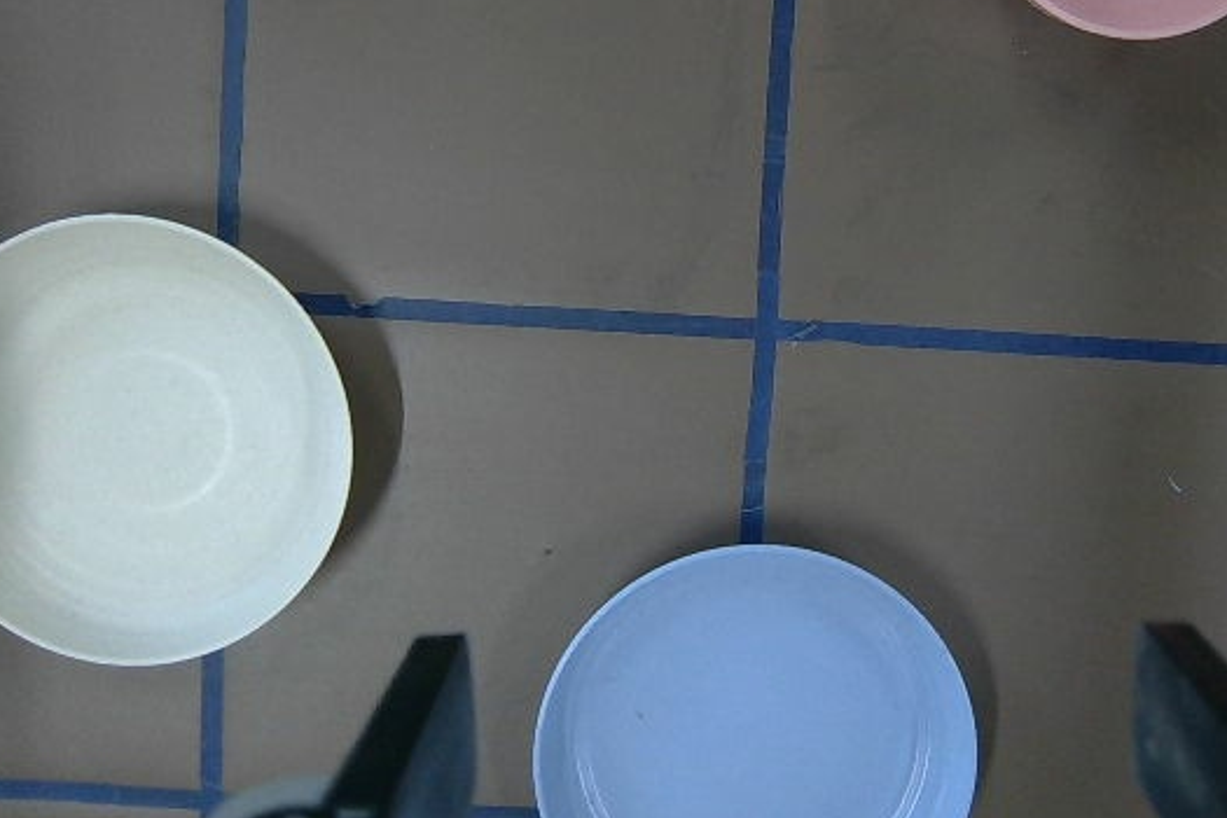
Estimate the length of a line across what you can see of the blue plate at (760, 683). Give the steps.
Real span ≈ 18.7 cm
Edges: (550, 684), (961, 684)
Span in pixels = 961 − 550 = 411 px
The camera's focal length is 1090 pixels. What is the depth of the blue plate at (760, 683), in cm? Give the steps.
Distance from the camera = focal length × real span ÷ span in pixels = 1090 × 18.7 ÷ 411 = 49.6 cm
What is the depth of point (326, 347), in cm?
47.1
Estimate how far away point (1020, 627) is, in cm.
51.1
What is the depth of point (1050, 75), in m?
0.494
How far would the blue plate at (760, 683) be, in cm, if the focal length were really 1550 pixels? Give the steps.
Distance from the camera = focal length × real span ÷ span in pixels = 1550 × 18.7 ÷ 411 = 70.5 cm
